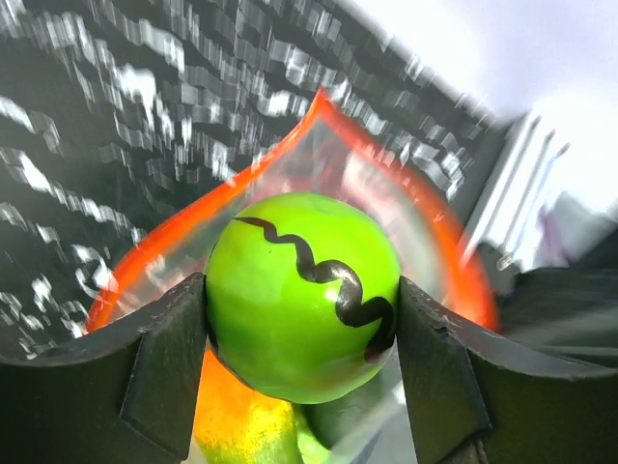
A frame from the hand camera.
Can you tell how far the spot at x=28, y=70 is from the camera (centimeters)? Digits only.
33.4
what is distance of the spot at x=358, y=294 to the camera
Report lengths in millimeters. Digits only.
123
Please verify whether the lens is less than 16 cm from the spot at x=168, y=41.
No.
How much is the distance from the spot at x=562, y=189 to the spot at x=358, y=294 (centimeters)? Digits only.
51.8
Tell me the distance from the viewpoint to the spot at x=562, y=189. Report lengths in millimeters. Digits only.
513
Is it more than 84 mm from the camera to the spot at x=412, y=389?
Yes.
